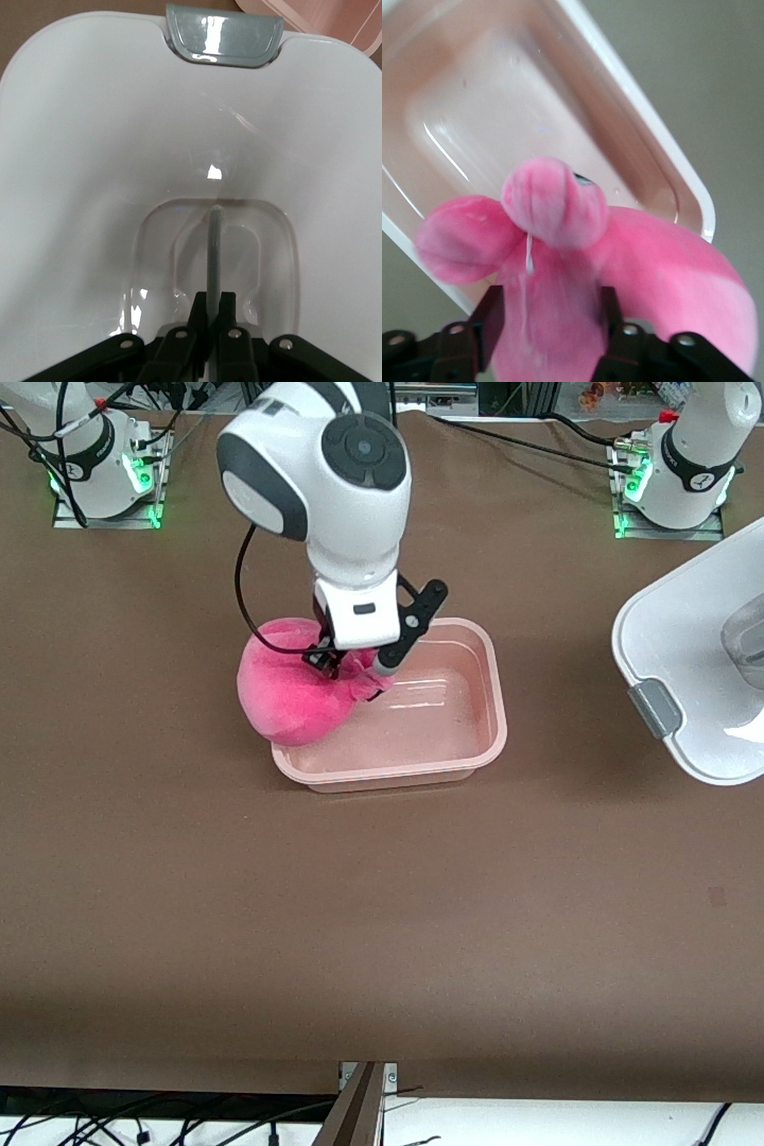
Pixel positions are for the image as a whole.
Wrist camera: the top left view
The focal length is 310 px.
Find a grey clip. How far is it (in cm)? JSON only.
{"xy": [224, 36], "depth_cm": 16.2}
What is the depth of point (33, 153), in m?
0.158
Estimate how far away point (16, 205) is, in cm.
15.7
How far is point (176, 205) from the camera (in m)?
0.182
